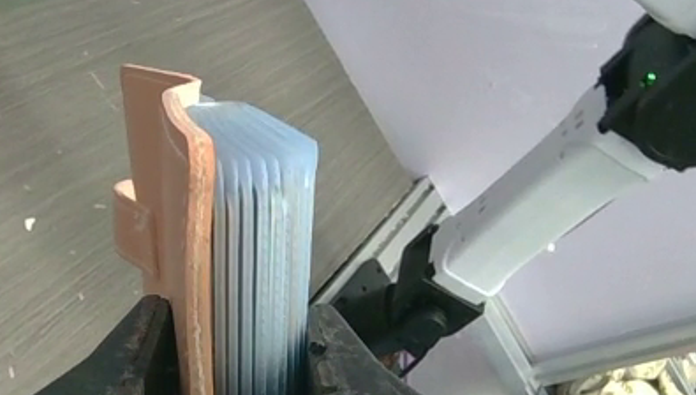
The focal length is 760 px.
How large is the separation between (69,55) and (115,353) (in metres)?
0.543

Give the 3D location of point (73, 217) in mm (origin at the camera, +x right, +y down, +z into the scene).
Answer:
(-202, 15, 538)

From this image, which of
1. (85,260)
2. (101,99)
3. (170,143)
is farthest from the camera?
(101,99)

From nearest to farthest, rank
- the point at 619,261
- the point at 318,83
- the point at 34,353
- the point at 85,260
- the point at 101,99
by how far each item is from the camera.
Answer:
the point at 34,353 → the point at 85,260 → the point at 101,99 → the point at 318,83 → the point at 619,261

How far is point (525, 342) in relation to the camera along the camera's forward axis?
40.47 inches

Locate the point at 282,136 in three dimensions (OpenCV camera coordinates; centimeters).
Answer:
(-1.0, -0.9, 11.5)

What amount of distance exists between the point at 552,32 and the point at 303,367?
81.0 cm

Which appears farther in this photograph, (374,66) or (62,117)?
(374,66)

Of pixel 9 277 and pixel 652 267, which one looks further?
pixel 652 267

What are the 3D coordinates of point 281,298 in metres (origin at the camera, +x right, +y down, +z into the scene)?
(-0.010, 0.015, 0.109)

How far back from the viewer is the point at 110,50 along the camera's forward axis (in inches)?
24.94

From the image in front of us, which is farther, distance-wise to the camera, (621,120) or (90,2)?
(90,2)

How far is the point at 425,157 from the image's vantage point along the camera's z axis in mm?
976

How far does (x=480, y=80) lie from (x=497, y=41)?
49 millimetres

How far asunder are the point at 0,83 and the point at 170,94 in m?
0.465

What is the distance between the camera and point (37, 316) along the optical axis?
0.484m

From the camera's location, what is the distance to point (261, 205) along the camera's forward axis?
105 mm

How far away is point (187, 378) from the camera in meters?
0.110

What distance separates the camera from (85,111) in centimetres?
58.6

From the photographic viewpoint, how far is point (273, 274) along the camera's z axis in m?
0.108

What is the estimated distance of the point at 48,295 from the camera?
19.57 inches

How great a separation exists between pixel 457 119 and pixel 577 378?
0.371m
